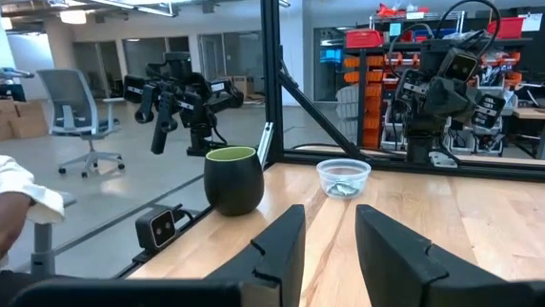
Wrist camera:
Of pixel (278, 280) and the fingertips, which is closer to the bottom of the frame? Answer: pixel (278, 280)
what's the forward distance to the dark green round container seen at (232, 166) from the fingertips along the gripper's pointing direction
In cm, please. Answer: 35.5 cm
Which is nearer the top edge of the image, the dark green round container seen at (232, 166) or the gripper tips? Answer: the dark green round container seen at (232, 166)
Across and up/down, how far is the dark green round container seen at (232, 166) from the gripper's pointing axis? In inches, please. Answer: 4.5 in left; 4.6 in down
